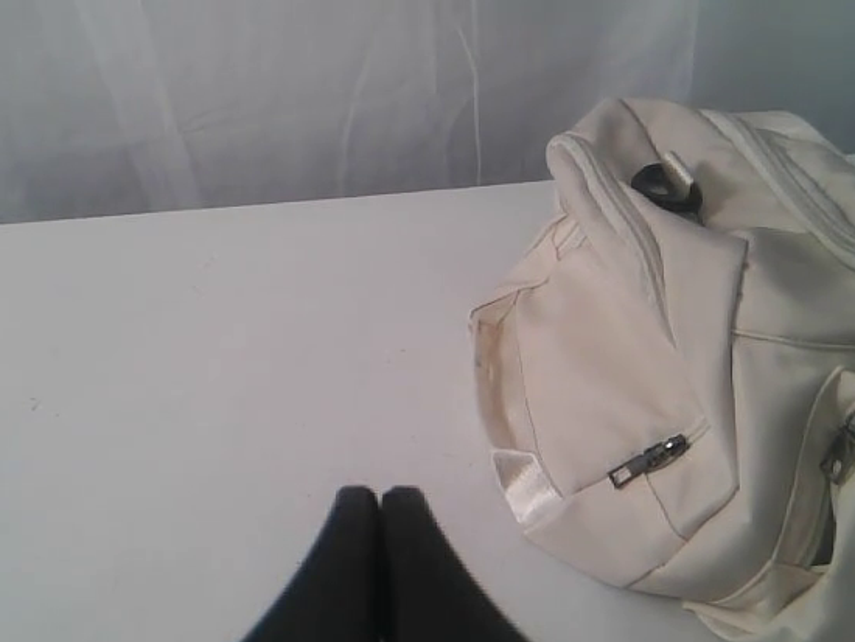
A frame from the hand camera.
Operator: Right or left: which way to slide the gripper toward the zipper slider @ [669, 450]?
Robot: right
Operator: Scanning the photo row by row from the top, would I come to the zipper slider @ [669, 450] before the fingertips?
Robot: yes
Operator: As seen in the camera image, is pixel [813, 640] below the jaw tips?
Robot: yes
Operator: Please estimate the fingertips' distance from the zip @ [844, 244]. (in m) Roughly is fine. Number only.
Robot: 0.25
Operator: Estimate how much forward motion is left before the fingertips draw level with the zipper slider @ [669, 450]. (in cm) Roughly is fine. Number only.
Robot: 23
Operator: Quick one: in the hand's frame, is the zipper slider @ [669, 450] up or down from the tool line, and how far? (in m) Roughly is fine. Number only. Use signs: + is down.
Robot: 0.11
